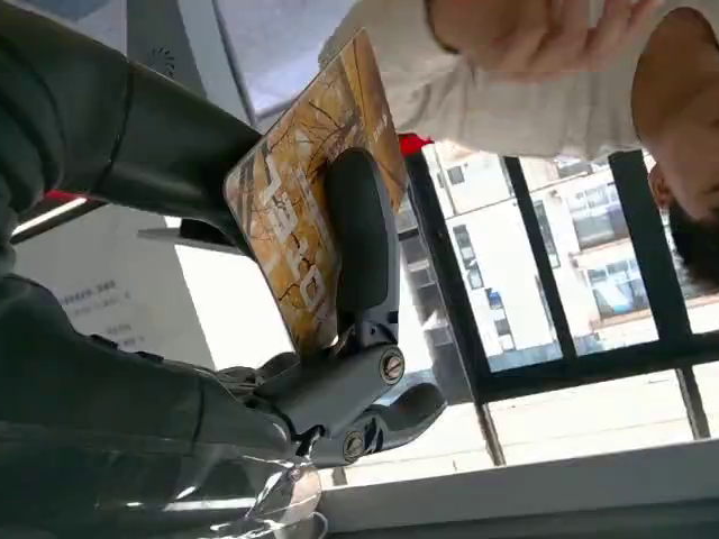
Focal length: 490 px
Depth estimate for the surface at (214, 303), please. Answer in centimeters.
332.1 centimeters
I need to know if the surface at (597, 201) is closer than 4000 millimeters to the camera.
yes
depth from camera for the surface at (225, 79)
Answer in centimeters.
133.4 centimeters
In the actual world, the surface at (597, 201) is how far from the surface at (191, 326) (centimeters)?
275.1 centimeters
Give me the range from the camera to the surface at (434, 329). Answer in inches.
144.1 inches
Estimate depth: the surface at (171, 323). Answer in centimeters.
321.2 centimeters
